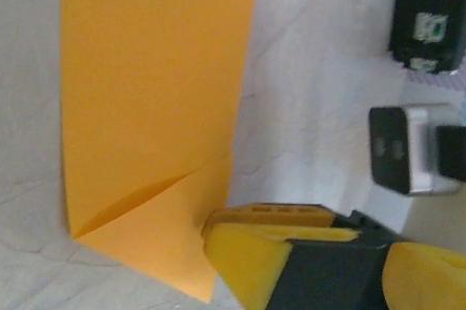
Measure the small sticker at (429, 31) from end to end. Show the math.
True span ≈ 3.1 cm
Opposite edges: (427, 44), (432, 13)
Span in the image = sqrt((432 - 427)^2 + (44 - 13)^2) = 31 px
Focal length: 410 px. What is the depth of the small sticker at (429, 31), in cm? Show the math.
Distance = focal length * true span / span in the image = 410 * 3.1 / 31 = 41.0 cm
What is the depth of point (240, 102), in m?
0.206
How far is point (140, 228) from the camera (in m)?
0.166
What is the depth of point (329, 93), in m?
0.320
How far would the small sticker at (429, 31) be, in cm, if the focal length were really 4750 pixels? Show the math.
Distance = focal length * true span / span in the image = 4750 * 3.1 / 31 = 475.0 cm
